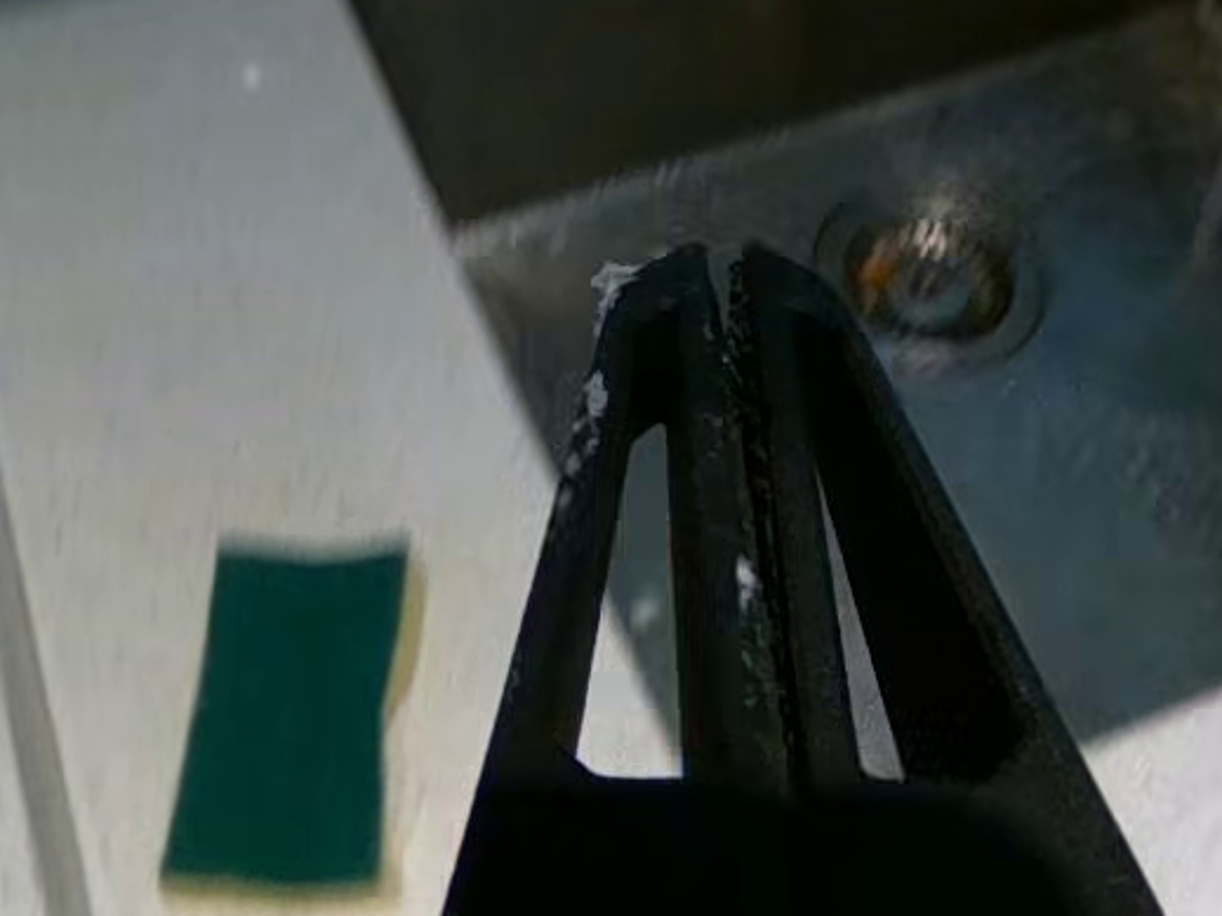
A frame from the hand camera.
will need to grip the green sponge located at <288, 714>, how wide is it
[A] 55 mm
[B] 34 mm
[A] 55 mm
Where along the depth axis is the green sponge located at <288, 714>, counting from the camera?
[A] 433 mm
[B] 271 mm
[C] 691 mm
[A] 433 mm
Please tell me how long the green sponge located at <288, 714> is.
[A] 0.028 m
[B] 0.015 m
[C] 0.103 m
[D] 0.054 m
[C] 0.103 m
